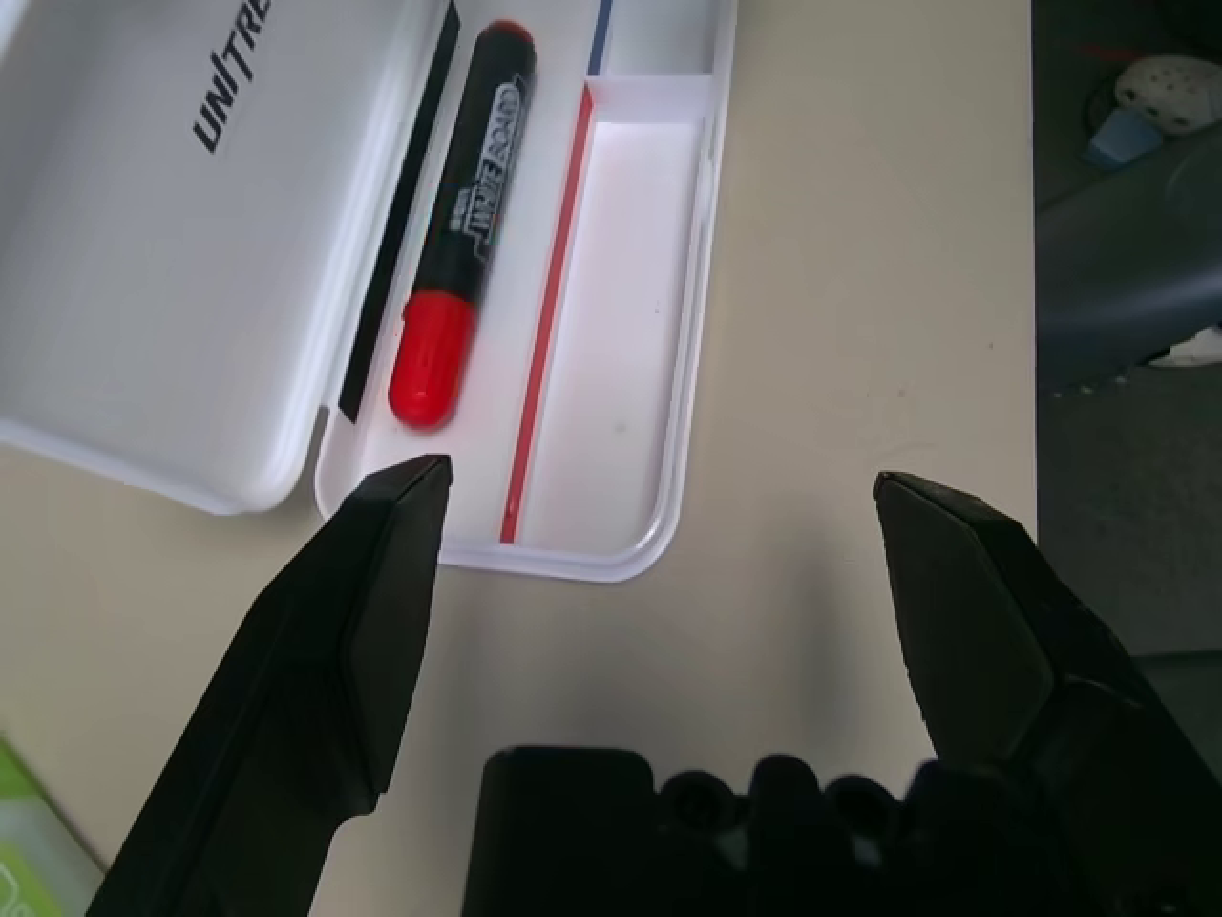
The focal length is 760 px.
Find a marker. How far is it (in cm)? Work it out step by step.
Position in the image: (447, 291)
Edges: (433, 218), (498, 233)
Apparent size = √((498 − 433)² + (233 − 218)²) = 67 px
True size ≈ 1.7 cm
Depth = focal length × true size ÷ apparent size = 760 × 1.7 ÷ 67 = 19.3 cm
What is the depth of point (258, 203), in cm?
16.5
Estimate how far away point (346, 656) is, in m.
0.079
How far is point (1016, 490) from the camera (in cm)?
17.0
